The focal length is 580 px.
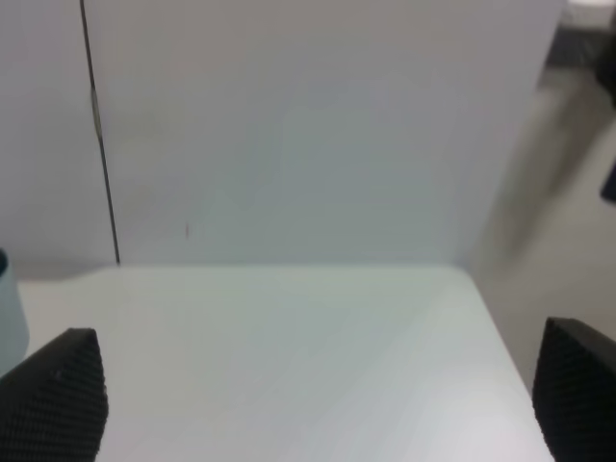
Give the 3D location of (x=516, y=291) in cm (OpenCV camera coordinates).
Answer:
(27.8, 7.5, 77.1)

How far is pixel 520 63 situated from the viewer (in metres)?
0.510

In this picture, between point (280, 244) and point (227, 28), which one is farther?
point (280, 244)

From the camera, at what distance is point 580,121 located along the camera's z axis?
24.36 inches

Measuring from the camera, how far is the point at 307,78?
50.4 centimetres

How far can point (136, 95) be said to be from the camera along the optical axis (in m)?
0.501

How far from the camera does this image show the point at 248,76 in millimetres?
499

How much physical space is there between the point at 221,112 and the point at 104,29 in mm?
114

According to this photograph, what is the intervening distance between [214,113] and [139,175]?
0.328ft

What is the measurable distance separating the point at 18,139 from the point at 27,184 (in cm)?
5.0

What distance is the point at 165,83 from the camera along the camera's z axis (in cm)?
49.6

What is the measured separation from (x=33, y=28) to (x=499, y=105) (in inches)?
15.74

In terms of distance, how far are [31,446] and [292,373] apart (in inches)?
16.94

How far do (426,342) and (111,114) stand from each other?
352 millimetres

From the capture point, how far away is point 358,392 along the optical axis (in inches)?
19.49

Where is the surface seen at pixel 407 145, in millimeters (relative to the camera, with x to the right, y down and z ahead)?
(97, -85, 556)

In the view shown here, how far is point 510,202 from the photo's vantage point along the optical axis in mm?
679

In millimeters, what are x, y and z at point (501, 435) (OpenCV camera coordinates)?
(157, 161, 470)

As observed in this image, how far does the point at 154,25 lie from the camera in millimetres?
464
